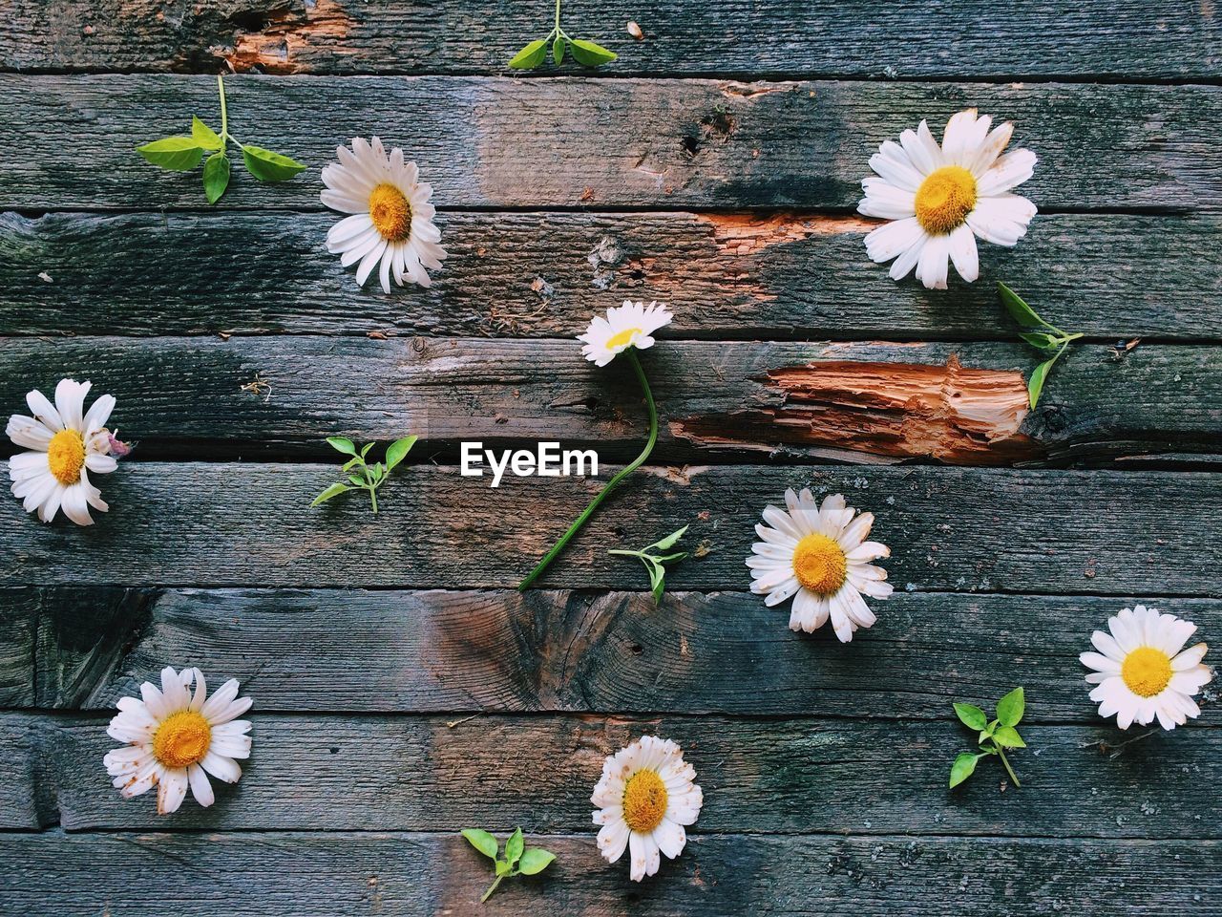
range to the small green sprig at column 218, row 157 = 39.6 centimeters
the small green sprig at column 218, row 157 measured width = 6.2 centimeters
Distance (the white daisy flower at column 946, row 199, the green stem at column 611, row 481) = 16.0 centimeters
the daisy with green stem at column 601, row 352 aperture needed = 3.2 centimeters
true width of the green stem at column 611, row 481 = 0.3 centimeters
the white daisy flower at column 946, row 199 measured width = 7.0 centimeters
